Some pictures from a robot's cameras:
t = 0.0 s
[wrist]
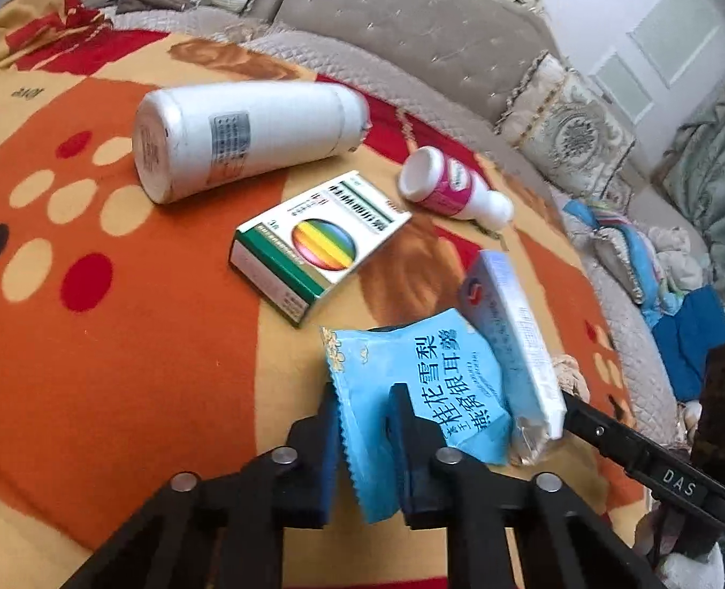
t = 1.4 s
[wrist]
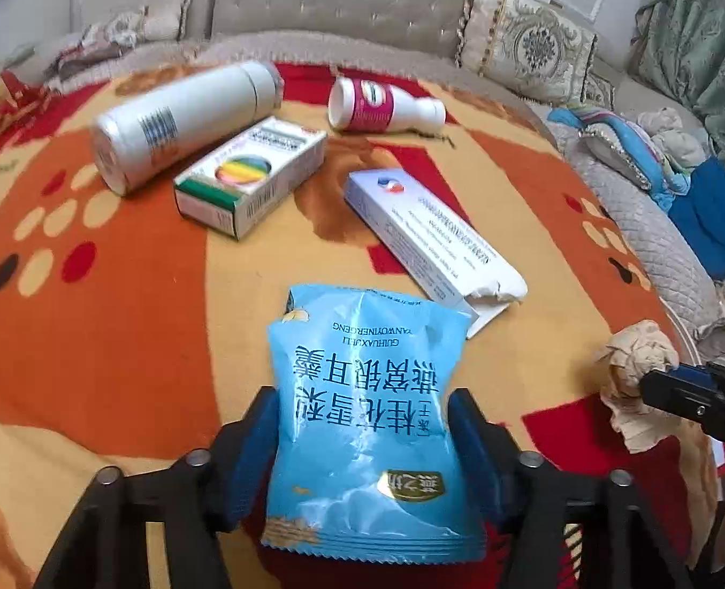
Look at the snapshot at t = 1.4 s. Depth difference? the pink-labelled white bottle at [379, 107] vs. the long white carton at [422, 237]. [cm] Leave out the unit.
7.9
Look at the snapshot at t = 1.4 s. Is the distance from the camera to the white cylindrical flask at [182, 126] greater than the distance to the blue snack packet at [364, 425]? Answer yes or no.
yes
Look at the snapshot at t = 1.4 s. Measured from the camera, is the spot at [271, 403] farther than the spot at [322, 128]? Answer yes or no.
no
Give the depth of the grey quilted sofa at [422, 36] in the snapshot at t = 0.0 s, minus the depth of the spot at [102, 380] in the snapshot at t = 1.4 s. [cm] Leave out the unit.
94.4
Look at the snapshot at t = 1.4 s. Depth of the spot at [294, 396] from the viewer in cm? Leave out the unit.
10.8
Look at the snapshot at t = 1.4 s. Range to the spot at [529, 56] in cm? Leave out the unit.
103.3
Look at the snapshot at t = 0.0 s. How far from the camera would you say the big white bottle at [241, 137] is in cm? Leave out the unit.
15.0
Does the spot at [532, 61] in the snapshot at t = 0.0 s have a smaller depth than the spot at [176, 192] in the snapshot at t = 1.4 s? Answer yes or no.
no
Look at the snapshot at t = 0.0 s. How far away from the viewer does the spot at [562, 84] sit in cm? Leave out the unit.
100.3
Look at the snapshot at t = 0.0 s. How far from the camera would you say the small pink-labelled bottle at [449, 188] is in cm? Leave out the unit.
24.6
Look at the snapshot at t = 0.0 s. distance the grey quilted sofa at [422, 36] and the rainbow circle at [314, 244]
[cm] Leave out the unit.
142.8
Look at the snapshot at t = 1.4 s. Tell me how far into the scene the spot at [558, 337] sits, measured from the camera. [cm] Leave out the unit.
18.2
